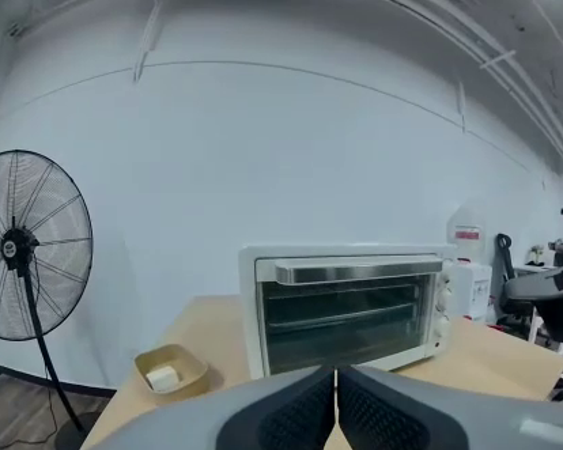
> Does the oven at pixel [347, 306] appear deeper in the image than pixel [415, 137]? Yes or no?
No.
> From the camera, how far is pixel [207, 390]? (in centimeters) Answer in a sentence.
Pixel [207, 390] lies at roughly 31.9 centimeters from the camera.
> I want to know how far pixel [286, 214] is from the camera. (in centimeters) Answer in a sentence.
Pixel [286, 214] has a depth from the camera of 117.8 centimeters.
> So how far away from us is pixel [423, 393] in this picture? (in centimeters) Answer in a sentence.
The distance from the camera to pixel [423, 393] is 5.0 centimeters.
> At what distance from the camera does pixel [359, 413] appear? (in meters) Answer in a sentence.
Pixel [359, 413] is at a depth of 0.063 meters.
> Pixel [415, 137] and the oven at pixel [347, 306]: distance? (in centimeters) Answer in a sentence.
As the crow flies, pixel [415, 137] to the oven at pixel [347, 306] is 160.1 centimeters.
